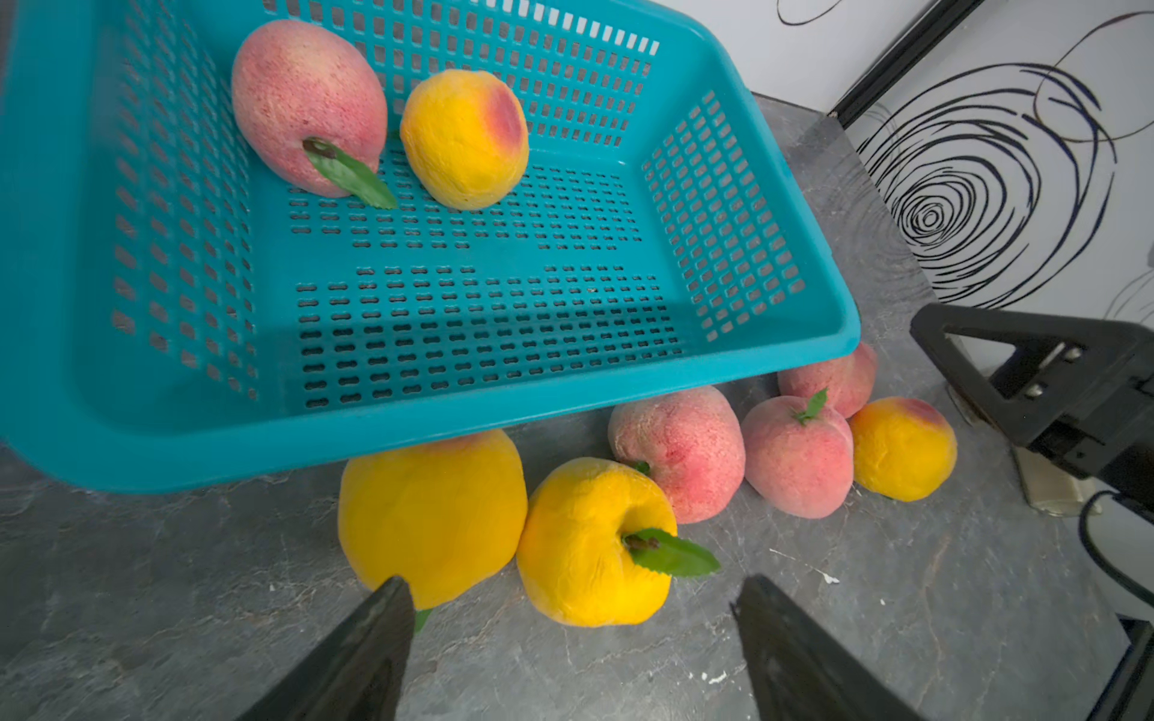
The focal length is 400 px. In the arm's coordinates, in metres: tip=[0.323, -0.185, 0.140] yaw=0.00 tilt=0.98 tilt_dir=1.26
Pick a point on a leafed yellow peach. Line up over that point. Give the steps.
Leafed yellow peach: pixel (594, 542)
Where the gripper would land: (487, 583)
Error right in the image ≈ 0.040 m
Error up in the image ≈ 0.014 m
Image right, in the arm's axes = (cos(yaw), sin(yaw)) = (cos(0.00), sin(0.00)) = (1.000, 0.000)
Image up, in the arm's axes = (-sin(yaw), cos(yaw)) = (0.000, 1.000)
Move = error right · image right + error up · image up = 0.040 · (1.000, 0.000) + 0.014 · (0.000, 1.000) = (0.040, 0.014) m
Goal = tip + move = (0.323, -0.185) + (0.040, 0.014) = (0.363, -0.171) m
Distance to move = √(0.040² + 0.014²) = 0.042 m
Lined up already (within 0.02 m)? 0.042 ≥ 0.02, so no
